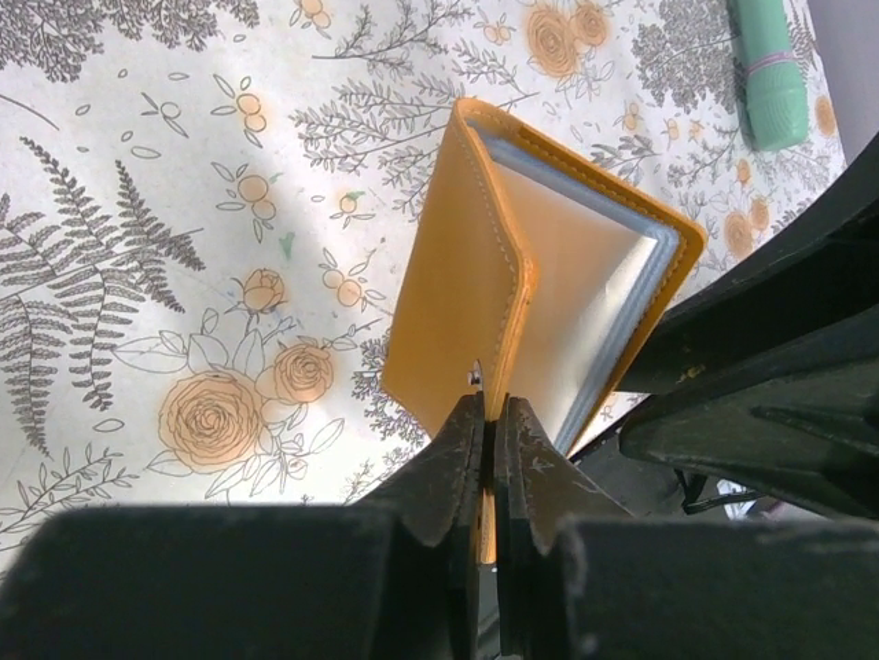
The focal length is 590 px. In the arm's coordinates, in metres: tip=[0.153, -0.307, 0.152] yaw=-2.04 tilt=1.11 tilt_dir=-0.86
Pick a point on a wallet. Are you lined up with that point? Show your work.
Wallet: pixel (554, 257)
Going straight down, the gripper lands at: (301, 403)
Gap right in the picture ≈ 0.011 m
Gap up in the picture ≈ 0.038 m
Picture right, in the arm's axes = (cos(yaw), sin(yaw)) = (cos(-2.04), sin(-2.04)) = (-0.452, -0.892)
Picture up, in the arm's axes = (-sin(yaw), cos(yaw)) = (0.892, -0.452)
Move = gap right · picture right + gap up · picture up = 0.011 · (-0.452, -0.892) + 0.038 · (0.892, -0.452) = (0.029, -0.027) m
Goal = tip + move = (0.153, -0.307) + (0.029, -0.027) = (0.182, -0.334) m
Length of the move = √(0.029² + (-0.027)²) = 0.040 m
Lined up (within 0.02 m)? 0.040 ≥ 0.02, so no
